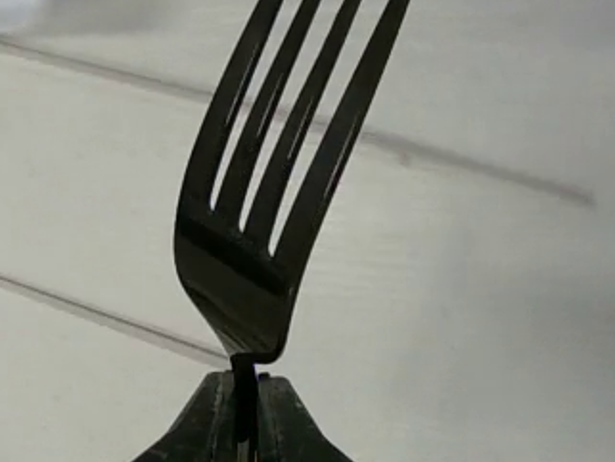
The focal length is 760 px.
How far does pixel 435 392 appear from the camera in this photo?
25.4cm

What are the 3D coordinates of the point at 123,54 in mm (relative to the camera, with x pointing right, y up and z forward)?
(-60, 58, 248)

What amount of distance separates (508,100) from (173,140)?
0.11 metres

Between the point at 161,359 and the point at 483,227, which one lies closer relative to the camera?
the point at 483,227

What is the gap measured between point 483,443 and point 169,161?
143 mm

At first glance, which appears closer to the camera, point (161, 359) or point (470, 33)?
point (470, 33)

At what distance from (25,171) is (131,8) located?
8.7 centimetres

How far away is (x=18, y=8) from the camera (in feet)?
0.83

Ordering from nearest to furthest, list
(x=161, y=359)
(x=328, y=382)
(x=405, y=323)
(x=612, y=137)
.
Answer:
(x=612, y=137) → (x=405, y=323) → (x=328, y=382) → (x=161, y=359)

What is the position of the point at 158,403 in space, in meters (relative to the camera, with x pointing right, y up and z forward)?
(-0.064, -0.074, 0.315)

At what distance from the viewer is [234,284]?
0.428 feet

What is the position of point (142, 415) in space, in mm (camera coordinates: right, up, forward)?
(-72, -81, 323)

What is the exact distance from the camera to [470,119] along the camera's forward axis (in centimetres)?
21.1

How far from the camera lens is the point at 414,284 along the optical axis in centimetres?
24.0

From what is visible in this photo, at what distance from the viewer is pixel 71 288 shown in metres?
0.31

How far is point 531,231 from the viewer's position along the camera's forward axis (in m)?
0.22

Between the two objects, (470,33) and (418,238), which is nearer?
(470,33)

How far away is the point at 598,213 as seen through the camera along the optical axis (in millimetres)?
208

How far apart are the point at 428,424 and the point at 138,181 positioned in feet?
0.43

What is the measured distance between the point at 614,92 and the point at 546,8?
2.7 cm

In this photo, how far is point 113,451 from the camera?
34.3 cm

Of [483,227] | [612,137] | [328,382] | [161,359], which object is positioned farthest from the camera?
[161,359]

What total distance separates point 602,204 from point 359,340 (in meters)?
0.09
